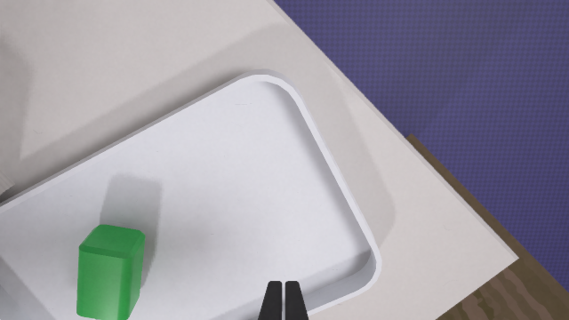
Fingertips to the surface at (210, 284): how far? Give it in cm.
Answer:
8.2cm
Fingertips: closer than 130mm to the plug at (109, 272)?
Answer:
Yes
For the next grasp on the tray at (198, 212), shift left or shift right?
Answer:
Left
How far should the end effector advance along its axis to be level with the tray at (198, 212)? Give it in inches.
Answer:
2.3in
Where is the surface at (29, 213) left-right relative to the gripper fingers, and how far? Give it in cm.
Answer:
13.4cm left
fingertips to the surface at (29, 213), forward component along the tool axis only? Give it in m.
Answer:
0.059m
